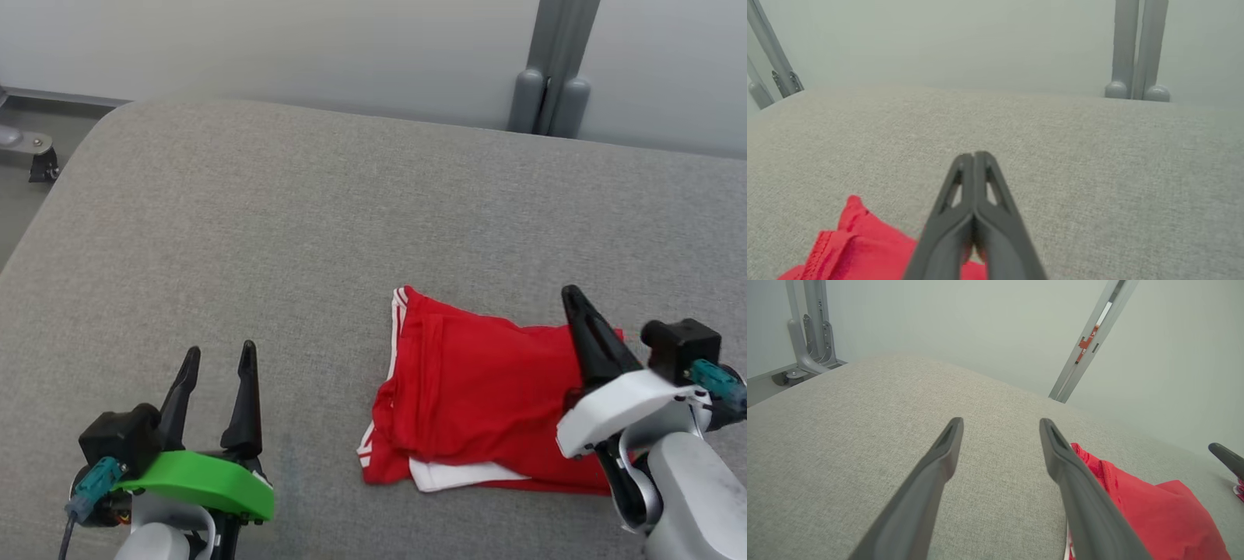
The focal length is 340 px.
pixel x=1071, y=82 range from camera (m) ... 0.689
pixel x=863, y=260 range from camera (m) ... 0.174
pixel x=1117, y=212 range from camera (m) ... 0.231
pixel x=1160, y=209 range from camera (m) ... 0.230
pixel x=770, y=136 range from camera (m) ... 0.404
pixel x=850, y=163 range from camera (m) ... 0.319
